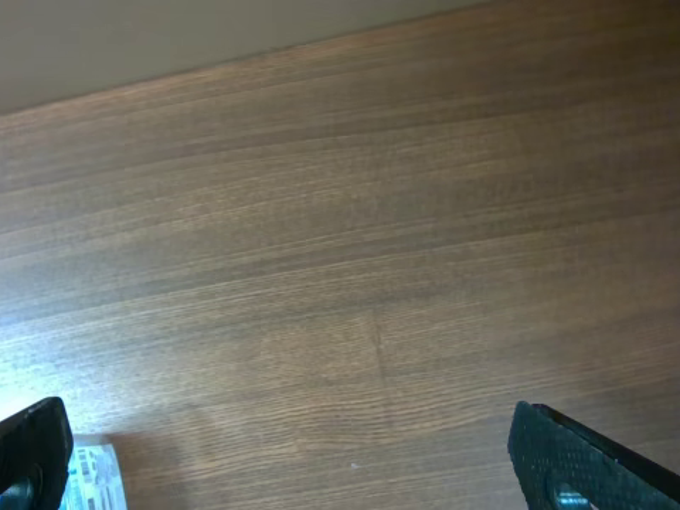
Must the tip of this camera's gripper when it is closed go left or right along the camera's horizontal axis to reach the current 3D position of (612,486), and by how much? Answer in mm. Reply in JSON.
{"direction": "right", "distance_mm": 48}

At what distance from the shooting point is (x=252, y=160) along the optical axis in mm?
431

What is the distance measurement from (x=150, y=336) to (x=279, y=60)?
0.990 feet

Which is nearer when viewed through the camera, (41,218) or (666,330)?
(666,330)

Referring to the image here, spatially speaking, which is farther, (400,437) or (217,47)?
(217,47)

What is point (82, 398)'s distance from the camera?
0.358m

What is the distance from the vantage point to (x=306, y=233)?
0.407 m

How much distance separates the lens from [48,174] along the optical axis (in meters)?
0.426

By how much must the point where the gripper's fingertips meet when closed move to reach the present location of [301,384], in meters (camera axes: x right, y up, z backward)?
(-0.023, -0.068, -0.270)

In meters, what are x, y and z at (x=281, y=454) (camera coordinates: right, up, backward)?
(-0.045, -0.152, -0.347)

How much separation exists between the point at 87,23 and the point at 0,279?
24.1cm

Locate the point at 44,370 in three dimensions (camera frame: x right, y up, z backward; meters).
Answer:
(-0.249, -0.097, -0.365)

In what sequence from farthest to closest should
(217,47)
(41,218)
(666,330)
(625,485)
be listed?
(217,47)
(41,218)
(666,330)
(625,485)

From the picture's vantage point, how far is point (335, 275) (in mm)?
394

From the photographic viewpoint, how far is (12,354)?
1.210ft

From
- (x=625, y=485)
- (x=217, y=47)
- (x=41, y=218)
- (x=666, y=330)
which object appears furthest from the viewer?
(x=217, y=47)

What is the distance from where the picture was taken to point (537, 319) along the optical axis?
383mm

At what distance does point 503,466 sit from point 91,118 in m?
0.486

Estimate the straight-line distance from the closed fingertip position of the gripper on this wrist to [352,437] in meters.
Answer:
0.278

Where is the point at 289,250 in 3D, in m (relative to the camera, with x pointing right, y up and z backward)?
(-0.045, 0.004, -0.402)

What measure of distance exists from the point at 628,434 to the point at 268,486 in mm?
269

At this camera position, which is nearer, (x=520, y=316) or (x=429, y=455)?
(x=429, y=455)

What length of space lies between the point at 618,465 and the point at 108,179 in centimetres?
45.4

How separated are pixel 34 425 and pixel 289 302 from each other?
1.015 ft

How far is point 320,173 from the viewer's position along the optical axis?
0.427 meters

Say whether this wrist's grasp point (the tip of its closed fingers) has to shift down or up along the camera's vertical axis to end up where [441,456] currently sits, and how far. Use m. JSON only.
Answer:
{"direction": "down", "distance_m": 0.115}

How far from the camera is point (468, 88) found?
18.03 inches
